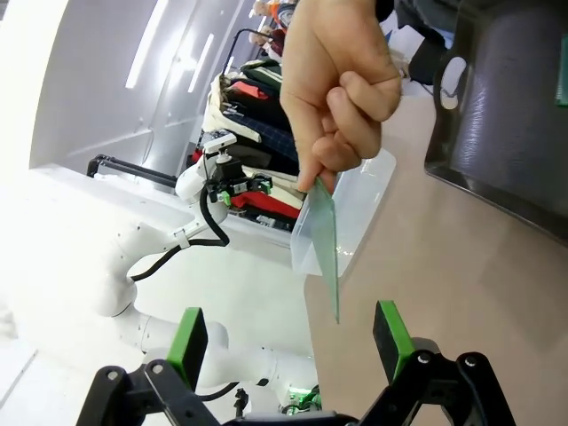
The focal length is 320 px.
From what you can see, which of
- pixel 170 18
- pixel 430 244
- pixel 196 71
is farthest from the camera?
pixel 196 71

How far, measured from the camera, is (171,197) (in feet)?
7.095

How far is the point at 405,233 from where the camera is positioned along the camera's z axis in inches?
19.38

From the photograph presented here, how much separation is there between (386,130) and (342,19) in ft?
1.834

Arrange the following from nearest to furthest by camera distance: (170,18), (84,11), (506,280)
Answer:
(506,280)
(84,11)
(170,18)

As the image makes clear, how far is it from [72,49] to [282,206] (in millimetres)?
1847

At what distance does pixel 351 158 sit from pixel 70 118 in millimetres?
2551

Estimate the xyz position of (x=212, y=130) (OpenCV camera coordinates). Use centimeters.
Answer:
(-43.1, -54.7, 184.0)

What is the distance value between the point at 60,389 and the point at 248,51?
6.203m

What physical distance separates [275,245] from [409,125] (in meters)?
1.605

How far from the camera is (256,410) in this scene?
3.917 feet

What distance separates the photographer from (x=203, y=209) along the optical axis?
75.6 centimetres

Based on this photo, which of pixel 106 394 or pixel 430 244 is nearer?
pixel 106 394

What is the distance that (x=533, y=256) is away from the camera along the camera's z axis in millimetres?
231

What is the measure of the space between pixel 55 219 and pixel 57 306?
77.3cm

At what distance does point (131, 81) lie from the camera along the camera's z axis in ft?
9.067

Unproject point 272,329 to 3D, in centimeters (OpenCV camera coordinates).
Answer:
(-8.2, 71.6, 204.1)

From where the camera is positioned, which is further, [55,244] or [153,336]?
[55,244]

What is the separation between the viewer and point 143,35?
2534mm

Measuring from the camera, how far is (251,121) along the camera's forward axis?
1.693 meters

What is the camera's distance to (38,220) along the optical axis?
1.792 meters

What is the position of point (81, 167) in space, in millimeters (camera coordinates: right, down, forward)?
(-1807, -481, 2432)

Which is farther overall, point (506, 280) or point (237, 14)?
point (237, 14)
